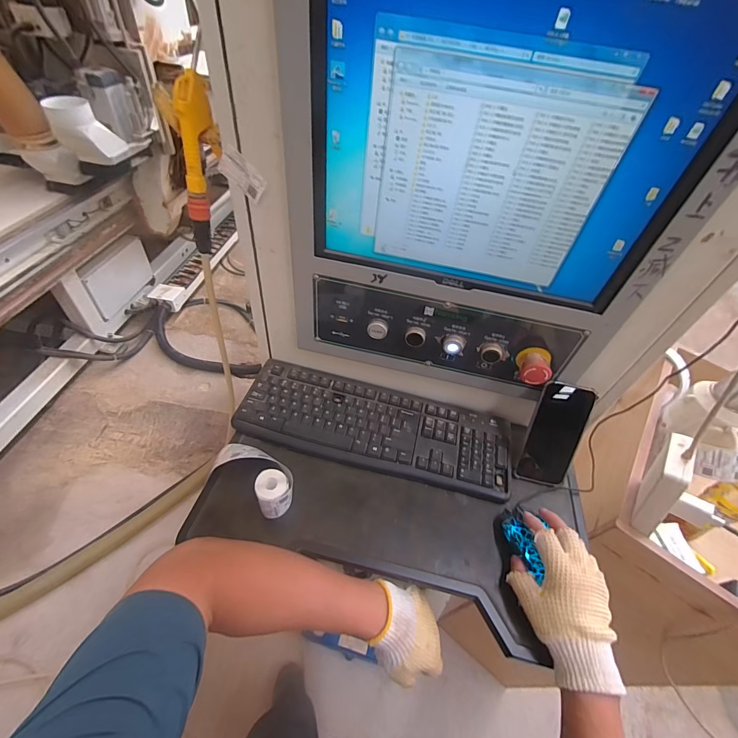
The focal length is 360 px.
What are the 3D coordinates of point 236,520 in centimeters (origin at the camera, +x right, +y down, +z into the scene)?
(-17.7, 20.3, 48.2)

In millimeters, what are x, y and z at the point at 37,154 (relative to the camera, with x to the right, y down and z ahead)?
(-1352, -874, 1471)

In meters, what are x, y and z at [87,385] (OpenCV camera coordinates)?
(-1.408, 0.084, 1.809)

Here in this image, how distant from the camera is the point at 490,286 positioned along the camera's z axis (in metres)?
0.453

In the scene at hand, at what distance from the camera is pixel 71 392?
1747 millimetres

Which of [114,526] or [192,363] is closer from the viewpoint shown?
[114,526]

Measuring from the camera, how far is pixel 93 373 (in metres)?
1.854

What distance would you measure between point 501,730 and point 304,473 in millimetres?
1213

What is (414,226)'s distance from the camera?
42.1 centimetres

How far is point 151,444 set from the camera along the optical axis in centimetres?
164.4

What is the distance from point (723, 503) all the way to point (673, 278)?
19.20 inches

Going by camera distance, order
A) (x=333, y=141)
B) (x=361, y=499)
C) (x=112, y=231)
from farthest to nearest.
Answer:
(x=112, y=231)
(x=361, y=499)
(x=333, y=141)

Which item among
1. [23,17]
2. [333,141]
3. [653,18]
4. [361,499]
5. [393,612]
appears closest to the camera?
[653,18]

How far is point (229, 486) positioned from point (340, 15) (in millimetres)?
528

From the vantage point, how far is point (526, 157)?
0.348 metres

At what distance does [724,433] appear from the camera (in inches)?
24.10

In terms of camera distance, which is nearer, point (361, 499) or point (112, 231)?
point (361, 499)

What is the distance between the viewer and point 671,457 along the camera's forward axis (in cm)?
51.5

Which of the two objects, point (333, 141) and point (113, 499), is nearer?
point (333, 141)

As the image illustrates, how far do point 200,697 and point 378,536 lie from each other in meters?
1.096

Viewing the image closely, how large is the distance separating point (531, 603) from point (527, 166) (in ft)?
1.561

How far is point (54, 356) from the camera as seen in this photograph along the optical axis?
1721mm

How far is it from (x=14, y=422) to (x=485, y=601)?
1.931m
